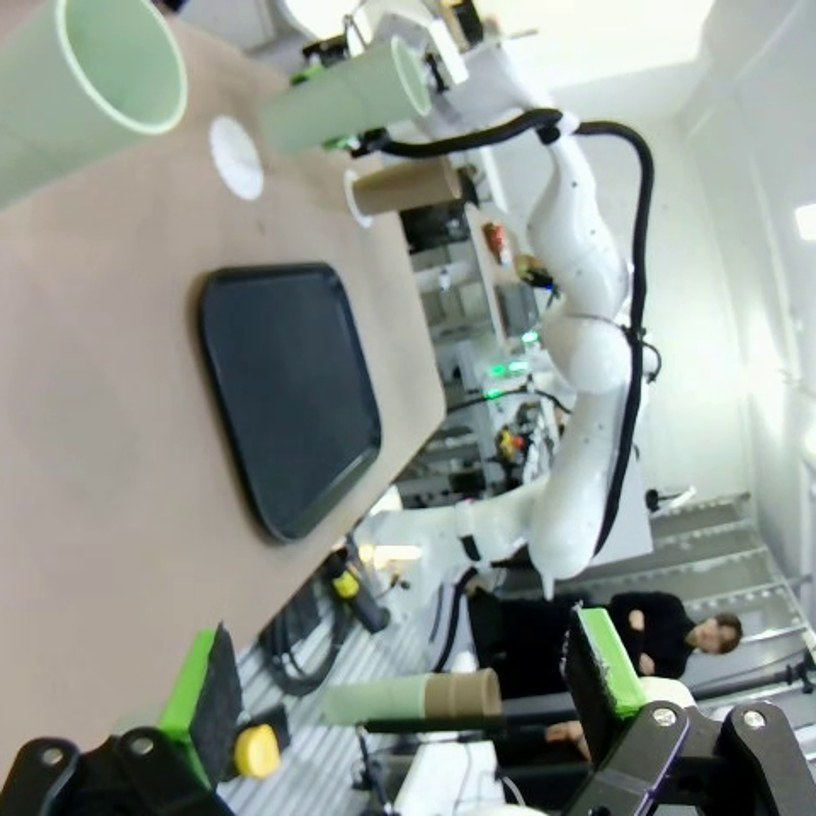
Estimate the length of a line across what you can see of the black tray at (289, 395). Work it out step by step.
Actual span ≈ 26.5 cm
Opposite edges: (258, 267), (327, 514)
Span in pixels = √((327 − 258)² + (514 − 267)²) = 256 px
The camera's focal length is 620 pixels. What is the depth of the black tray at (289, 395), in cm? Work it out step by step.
Distance from the camera = focal length × actual span ÷ span in pixels = 620 × 26.5 ÷ 256 = 64.2 cm
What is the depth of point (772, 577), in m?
3.74
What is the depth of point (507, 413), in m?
2.59
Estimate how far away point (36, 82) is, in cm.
19.9
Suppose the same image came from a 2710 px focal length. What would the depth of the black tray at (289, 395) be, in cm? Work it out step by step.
Distance from the camera = focal length × actual span ÷ span in pixels = 2710 × 26.5 ÷ 256 = 280.5 cm
